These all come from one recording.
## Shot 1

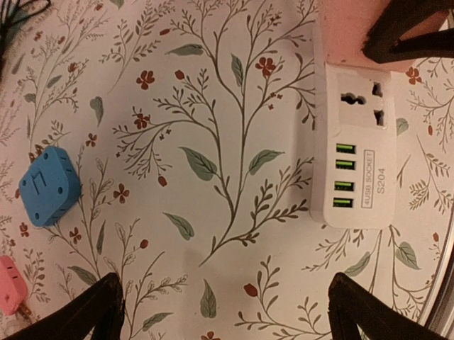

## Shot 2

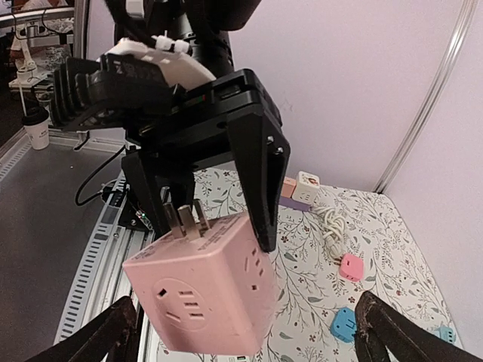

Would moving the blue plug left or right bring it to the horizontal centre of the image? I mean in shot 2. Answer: left
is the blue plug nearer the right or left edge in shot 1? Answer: left
